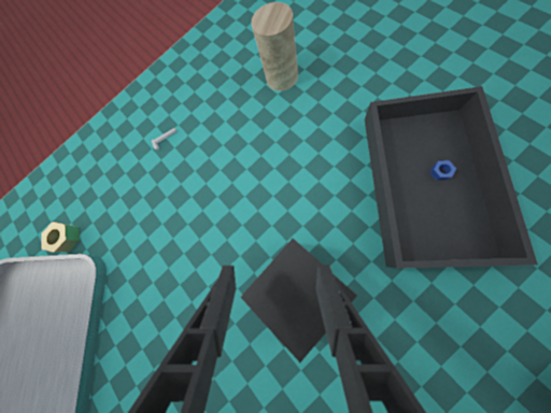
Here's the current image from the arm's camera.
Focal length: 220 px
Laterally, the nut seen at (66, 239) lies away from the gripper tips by 0.248 meters left.
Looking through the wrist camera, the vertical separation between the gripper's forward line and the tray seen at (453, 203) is 0.015 meters up.
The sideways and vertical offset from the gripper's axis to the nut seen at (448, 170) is 0.165 meters right and 0.043 meters up.
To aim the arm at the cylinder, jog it 0.001 meters right and 0.156 meters up.
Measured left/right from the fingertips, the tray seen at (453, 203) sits 0.167 meters right.
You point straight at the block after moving 0.011 meters right and 0.030 meters down.
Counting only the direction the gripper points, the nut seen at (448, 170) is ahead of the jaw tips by 0.099 meters.
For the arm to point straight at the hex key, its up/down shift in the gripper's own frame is 0.065 meters up.
